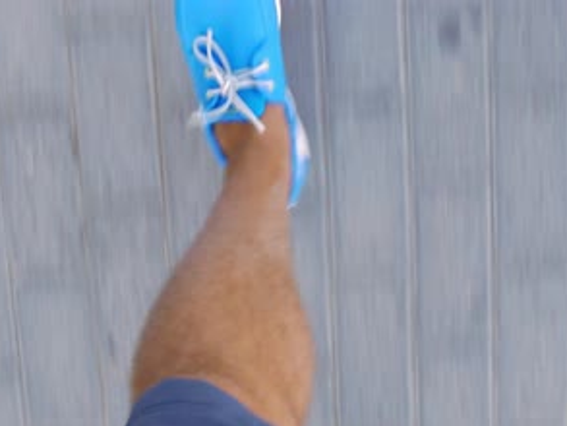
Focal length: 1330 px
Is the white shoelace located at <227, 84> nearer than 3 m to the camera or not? yes
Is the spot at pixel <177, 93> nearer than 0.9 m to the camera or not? no
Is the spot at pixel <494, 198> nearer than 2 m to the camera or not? yes
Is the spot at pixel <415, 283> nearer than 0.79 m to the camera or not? no
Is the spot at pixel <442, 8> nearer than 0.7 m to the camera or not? no
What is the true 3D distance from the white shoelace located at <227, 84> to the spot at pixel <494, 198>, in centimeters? Around 27.9 cm.
